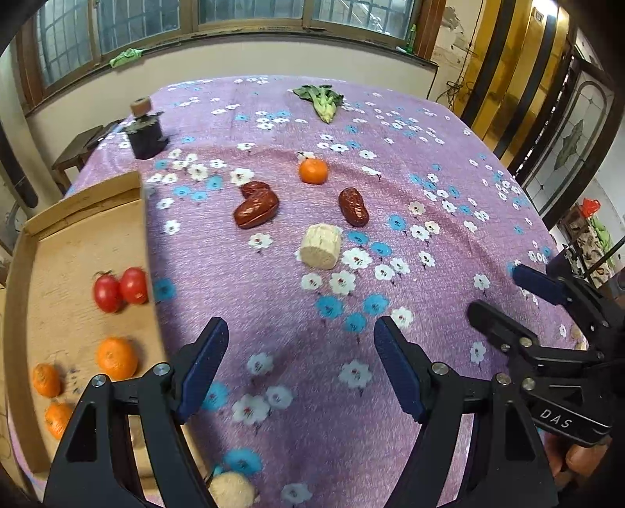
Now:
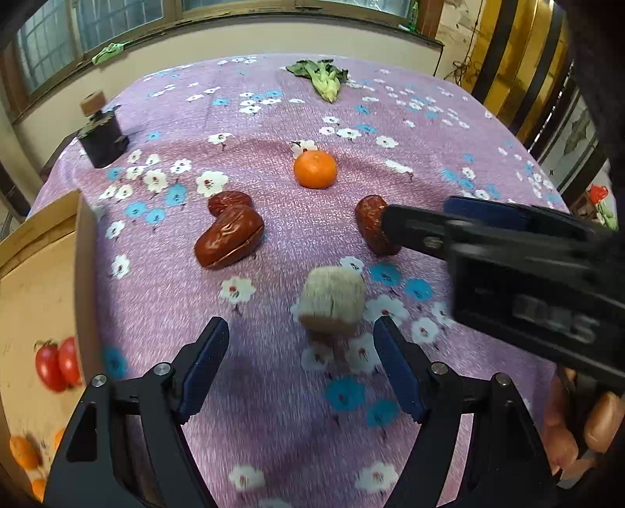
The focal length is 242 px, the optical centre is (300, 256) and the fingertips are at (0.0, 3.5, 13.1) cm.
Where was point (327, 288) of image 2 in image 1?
[318, 232]
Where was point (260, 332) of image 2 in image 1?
[275, 265]
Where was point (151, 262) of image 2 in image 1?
[198, 224]
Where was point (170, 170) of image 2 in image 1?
[210, 165]
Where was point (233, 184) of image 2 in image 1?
[257, 177]
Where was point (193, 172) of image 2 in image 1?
[228, 168]
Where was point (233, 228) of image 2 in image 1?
[261, 201]
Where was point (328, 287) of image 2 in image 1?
[319, 232]
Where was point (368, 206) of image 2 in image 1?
[346, 193]
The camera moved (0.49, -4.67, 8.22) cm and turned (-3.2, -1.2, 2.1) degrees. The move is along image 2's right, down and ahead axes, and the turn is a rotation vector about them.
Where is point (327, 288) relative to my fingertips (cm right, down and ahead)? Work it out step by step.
Match in image 1: (318, 232)
Lens distortion: small
With the camera's turn undone = (318, 232) rotated by (3.2, 1.2, -2.1) degrees = (322, 217)
Disparity in y = 217 - 288 = -71 px
Pixels from centre = 217 - 256 = -39 px
Depth = (focal length * move down - pixels from centre * move ahead) / disparity = (242 * (-4.67) - (-39) * 8.22) / (-71) = (-1130.14 - (-320.58)) / (-71) = -809.56 / (-71) = 11.4 cm
Right of the camera = (x - centre x) * depth / focal length = (327 - 300) * 11.4 / 242 = 1.3 cm
Down from the camera = (y - centre y) * depth / focal length = (288 - 256) * 11.4 / 242 = 1.5 cm
Offset = (right, down, depth) - fingertips = (1.3, 1.5, 11.4) - (0.0, 3.5, 13.1) = (1.3, -2.0, -1.7) cm
If I closed now, would that point be between the fingertips? no
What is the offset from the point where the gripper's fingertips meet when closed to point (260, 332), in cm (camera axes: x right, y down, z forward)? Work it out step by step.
Match in image 1: (275, 265)
Lens distortion: small
With the camera's turn undone = (275, 265) rotated by (3.2, 1.2, -2.1) degrees = (280, 252)
Disparity in y = 252 - 332 = -80 px
Pixels from centre = 252 - 256 = -4 px
Depth = (focal length * move down - pixels from centre * move ahead) / disparity = (242 * (-4.67) - (-4) * 8.22) / (-80) = (-1130.14 - (-32.88)) / (-80) = -1097.26 / (-80) = 13.7 cm
Right of the camera ≈ -2.4 cm
Down from the camera ≈ 4.5 cm
Offset = (right, down, depth) - fingertips = (-2.4, 4.5, 13.7) - (0.0, 3.5, 13.1) = (-2.4, 1.0, 0.6) cm
If I closed now, would that point be between the fingertips? maybe
